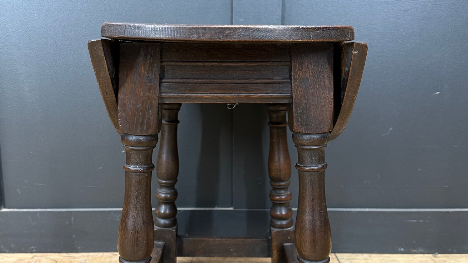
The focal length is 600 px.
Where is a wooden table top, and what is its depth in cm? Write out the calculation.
Location: (228, 32)
Opposite edges: (102, 30), (353, 34)
Size in pixels = sqrt((353 - 102)^2 + (34 - 30)^2) = 251 px
Physical size ≈ 29.2 cm
Distance from the camera = focal length * physical size / size in pixels = 600 * 29.2 / 251 = 69.8 cm
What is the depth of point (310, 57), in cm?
75.1
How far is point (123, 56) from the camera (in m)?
0.759
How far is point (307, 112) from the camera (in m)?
0.752
